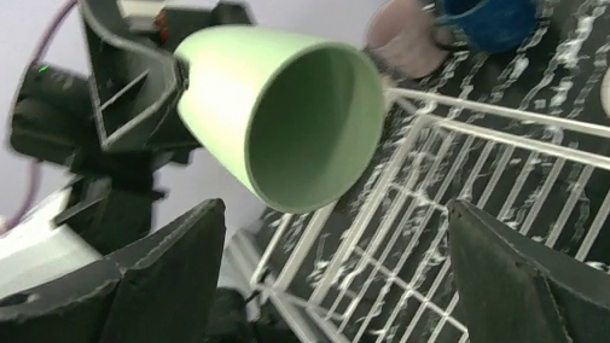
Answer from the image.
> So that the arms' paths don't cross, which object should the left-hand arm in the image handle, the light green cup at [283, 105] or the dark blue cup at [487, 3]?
the light green cup
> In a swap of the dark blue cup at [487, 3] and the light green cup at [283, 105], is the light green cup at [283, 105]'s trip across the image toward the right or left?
right
